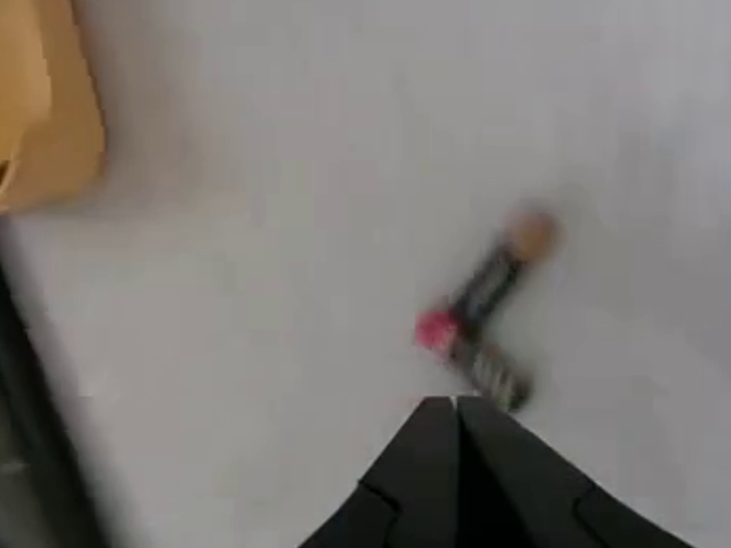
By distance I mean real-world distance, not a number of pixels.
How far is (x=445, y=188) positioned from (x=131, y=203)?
0.136m

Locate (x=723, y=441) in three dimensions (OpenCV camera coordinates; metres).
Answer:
(0.119, 0.056, 0.219)

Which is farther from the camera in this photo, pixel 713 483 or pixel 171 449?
pixel 171 449

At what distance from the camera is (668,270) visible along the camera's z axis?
0.220 metres

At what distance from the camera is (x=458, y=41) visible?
23.5cm

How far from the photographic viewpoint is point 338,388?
268mm

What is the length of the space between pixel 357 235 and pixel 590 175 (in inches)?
3.38

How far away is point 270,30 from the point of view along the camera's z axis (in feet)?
0.851

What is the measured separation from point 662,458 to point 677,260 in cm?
6.8

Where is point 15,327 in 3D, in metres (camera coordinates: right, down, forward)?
(-0.162, 0.025, 0.319)

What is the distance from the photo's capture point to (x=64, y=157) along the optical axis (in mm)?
272

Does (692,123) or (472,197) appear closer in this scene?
(692,123)

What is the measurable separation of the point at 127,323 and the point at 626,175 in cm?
21.2

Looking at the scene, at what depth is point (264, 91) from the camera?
0.263 m

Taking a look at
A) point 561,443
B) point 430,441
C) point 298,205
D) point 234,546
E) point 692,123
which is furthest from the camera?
point 234,546

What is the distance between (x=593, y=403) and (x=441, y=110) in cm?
11.5

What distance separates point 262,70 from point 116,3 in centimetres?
7.2

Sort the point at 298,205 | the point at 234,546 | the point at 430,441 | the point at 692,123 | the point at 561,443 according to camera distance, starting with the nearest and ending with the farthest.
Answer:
1. the point at 430,441
2. the point at 692,123
3. the point at 561,443
4. the point at 298,205
5. the point at 234,546

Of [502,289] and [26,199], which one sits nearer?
[502,289]

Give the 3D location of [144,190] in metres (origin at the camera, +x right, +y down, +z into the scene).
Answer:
(-0.092, -0.034, 0.288)

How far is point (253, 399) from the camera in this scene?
0.925ft

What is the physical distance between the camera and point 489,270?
22.9cm

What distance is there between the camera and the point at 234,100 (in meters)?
0.268
